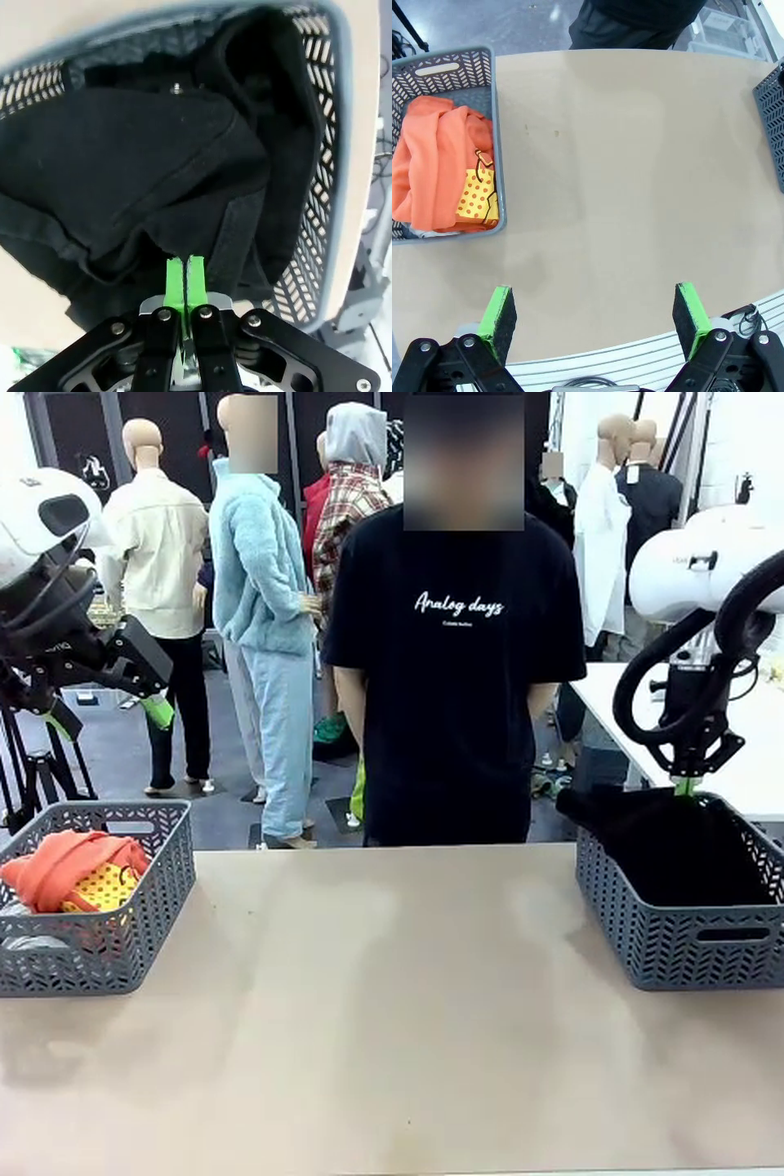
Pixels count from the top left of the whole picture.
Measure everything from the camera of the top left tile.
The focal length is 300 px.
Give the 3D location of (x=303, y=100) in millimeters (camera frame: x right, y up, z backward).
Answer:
(63, 57, -163)

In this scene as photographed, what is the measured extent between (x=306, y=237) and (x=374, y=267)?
1.886 metres

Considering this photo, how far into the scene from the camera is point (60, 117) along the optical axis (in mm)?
132

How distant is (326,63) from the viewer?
0.158 metres

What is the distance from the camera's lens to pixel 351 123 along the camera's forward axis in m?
0.162

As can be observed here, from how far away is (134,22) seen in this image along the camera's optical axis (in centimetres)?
13.4

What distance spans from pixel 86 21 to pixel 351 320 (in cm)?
173.3

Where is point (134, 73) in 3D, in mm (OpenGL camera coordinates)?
(-56, 112, -254)

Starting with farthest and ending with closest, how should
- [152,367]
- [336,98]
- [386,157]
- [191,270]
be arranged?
[386,157] → [336,98] → [191,270] → [152,367]

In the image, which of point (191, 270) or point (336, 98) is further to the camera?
point (336, 98)

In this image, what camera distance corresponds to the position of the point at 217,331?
0.089 meters

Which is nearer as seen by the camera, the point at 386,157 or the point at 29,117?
the point at 29,117

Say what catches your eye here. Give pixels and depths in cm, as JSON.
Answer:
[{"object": "black bottoms", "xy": [128, 171], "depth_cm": 13.9}]

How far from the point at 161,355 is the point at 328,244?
0.183m

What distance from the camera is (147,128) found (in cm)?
13.4

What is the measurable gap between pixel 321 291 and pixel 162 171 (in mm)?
200

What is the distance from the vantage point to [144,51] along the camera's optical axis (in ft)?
0.798

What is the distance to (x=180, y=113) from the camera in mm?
132
